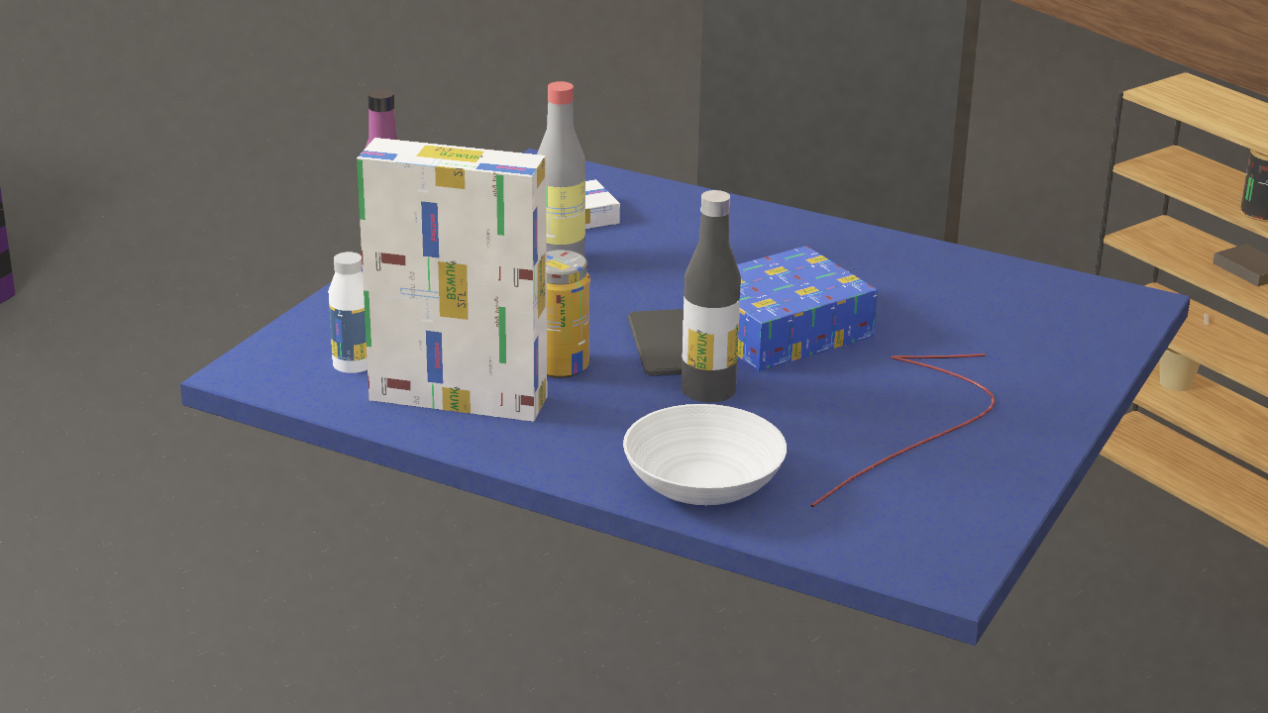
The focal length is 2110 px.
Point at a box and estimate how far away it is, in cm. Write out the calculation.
Pixel: (455, 277)
Endpoints: (451, 146), (451, 410)
Apparent span = 410 - 146 = 264 px
Real span ≈ 29.1 cm
Depth = focal length · real span / apparent span = 2110 · 29.1 / 264 = 232.6 cm
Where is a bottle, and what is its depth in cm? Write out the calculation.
Pixel: (711, 308)
Endpoints: (707, 401), (716, 190)
Apparent span = √((716 - 707)² + (401 - 190)²) = 211 px
Real span ≈ 23.7 cm
Depth = focal length · real span / apparent span = 2110 · 23.7 / 211 = 237.0 cm
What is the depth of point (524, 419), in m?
2.241
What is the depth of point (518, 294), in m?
2.172
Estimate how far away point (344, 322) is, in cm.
229.9
